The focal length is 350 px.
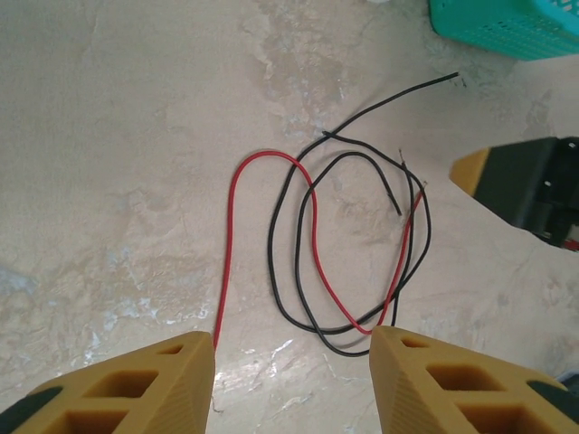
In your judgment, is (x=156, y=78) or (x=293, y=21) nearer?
(x=156, y=78)

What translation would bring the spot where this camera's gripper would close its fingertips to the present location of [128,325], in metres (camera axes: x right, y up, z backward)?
(-0.094, -0.031, -0.113)

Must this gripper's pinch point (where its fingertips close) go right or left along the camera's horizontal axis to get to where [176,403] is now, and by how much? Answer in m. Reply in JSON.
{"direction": "left", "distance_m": 0.022}

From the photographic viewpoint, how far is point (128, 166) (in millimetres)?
211

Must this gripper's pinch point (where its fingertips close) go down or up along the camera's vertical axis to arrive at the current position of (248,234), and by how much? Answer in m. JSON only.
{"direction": "up", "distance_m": 0.020}

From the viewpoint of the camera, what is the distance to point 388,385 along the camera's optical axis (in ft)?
0.257

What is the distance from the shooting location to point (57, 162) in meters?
0.193

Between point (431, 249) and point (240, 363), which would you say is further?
point (431, 249)

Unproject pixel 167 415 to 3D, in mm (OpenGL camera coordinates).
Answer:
(-21, -36, -63)

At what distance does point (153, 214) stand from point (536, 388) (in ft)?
0.666

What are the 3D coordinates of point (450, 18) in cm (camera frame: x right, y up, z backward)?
(16.1, 19.3, -34.3)

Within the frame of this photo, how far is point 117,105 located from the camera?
0.688 ft

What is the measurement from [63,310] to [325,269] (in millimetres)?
178

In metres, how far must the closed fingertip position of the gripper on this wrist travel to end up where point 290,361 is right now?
0.184

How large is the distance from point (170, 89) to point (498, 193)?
0.743 feet

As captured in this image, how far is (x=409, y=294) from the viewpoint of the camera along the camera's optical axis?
33.0 centimetres

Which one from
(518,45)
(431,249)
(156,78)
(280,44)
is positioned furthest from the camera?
(518,45)

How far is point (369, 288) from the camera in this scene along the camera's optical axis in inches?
12.01

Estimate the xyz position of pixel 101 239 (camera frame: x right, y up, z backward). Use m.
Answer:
(-0.106, -0.014, -0.202)

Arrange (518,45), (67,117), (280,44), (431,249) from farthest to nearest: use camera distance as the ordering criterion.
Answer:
(518,45) > (431,249) > (280,44) > (67,117)

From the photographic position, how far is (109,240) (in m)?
0.204

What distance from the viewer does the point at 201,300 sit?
0.230 metres

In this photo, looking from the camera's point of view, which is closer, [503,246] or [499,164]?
[499,164]

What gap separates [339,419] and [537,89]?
49.6cm

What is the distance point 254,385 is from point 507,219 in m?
0.205

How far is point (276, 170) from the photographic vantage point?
0.865 ft

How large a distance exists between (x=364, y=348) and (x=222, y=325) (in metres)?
0.132
